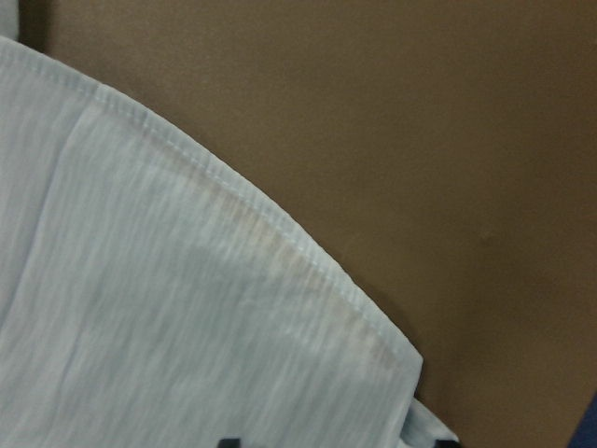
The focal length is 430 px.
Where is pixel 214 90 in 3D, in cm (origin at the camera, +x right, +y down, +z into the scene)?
(-3.3, -5.1, 16.5)

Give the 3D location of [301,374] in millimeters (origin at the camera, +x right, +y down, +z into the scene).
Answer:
(1, 53, 149)

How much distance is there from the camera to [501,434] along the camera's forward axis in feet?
0.474

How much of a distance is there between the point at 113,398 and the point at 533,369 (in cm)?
14.9

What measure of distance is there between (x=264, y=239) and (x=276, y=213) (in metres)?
0.011

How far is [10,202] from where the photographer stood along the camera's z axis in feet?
0.557

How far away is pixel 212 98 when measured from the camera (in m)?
0.165

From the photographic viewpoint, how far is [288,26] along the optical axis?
16.2cm

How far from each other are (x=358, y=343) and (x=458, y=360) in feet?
0.113

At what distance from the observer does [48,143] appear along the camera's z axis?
0.168 metres

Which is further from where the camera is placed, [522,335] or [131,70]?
[131,70]

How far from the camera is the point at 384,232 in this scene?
0.153 metres

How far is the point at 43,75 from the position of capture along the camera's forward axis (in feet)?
0.550

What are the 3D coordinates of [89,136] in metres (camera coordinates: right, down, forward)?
(-0.081, -0.033, 0.166)

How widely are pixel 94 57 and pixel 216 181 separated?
0.074 m

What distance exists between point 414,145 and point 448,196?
0.071 ft

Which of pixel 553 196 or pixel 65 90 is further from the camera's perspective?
pixel 65 90

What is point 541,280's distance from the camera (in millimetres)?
145

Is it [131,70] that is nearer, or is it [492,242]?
[492,242]

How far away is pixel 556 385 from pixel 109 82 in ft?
0.648

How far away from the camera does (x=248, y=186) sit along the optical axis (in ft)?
0.529
